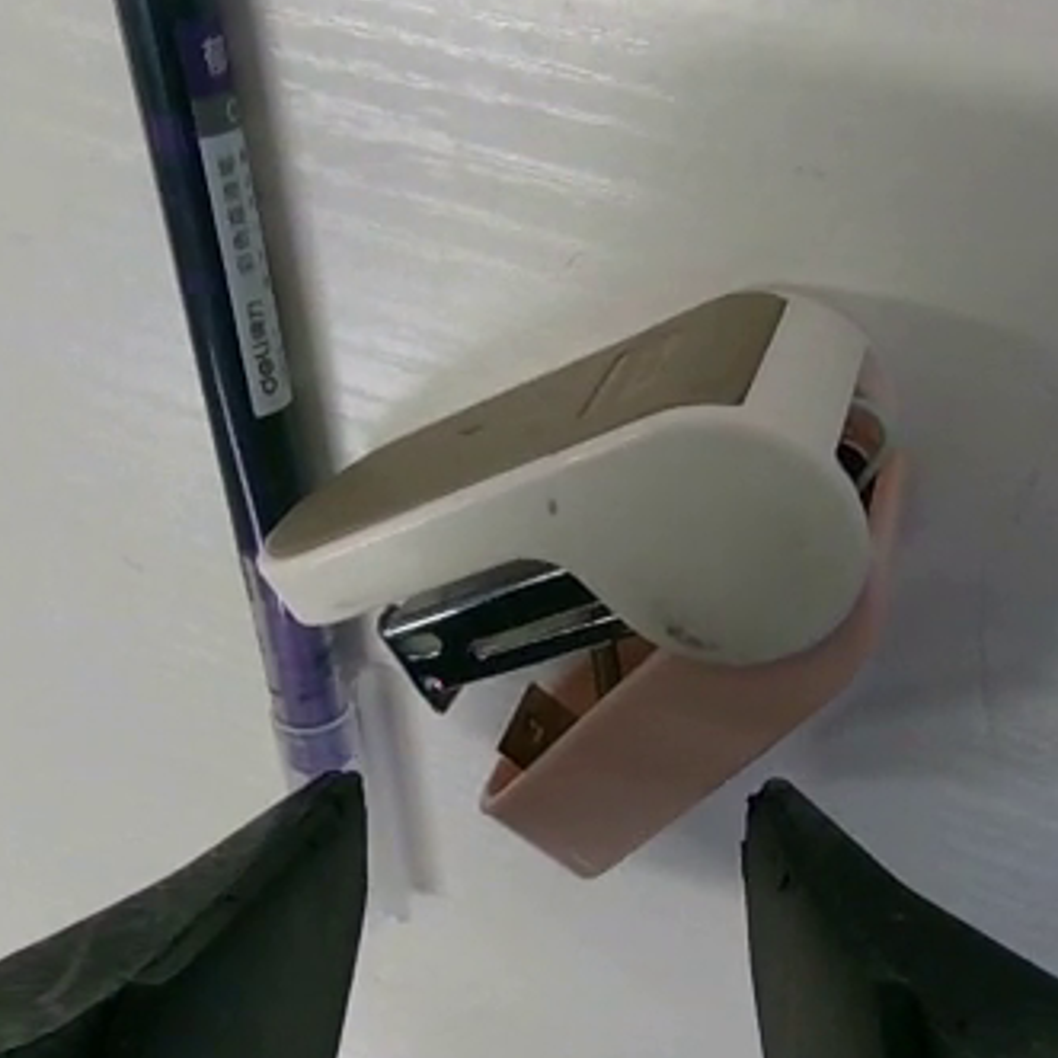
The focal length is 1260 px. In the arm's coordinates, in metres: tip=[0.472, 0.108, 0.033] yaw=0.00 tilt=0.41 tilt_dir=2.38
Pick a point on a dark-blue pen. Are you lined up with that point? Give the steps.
Dark-blue pen: at (215, 238)
Going straight down, the gripper lands at: (551, 804)
Error right in the image ≈ -0.037 m
Error up in the image ≈ 0.062 m
Image right, in the arm's axes = (cos(yaw), sin(yaw)) = (cos(0.00), sin(0.00)) = (1.000, 0.000)
Image up, in the arm's axes = (-sin(yaw), cos(yaw)) = (0.000, 1.000)
Move = error right × image right + error up × image up = -0.037 × (1.000, 0.000) + 0.062 × (0.000, 1.000) = (-0.037, 0.062) m
Goal = tip + move = (0.472, 0.108) + (-0.037, 0.062) = (0.435, 0.170) m
Length of the move = √((-0.037)² + 0.062²) = 0.072 m
Lined up (within 0.02 m)? 0.072 ≥ 0.02, so no
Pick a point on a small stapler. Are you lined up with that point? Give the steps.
Small stapler: at (637, 525)
Going straight down, the gripper lands at: (551, 804)
Error right in the image ≈ 0.014 m
Error up in the image ≈ 0.046 m
Image right, in the arm's axes = (cos(yaw), sin(yaw)) = (cos(0.00), sin(0.00)) = (1.000, 0.000)
Image up, in the arm's axes = (-sin(yaw), cos(yaw)) = (0.000, 1.000)
Move = error right × image right + error up × image up = 0.014 × (1.000, 0.000) + 0.046 × (0.000, 1.000) = (0.014, 0.046) m
Goal = tip + move = (0.472, 0.108) + (0.014, 0.046) = (0.486, 0.154) m
Length of the move = √(0.014² + 0.046²) = 0.048 m
Lined up (within 0.02 m)? 0.048 ≥ 0.02, so no
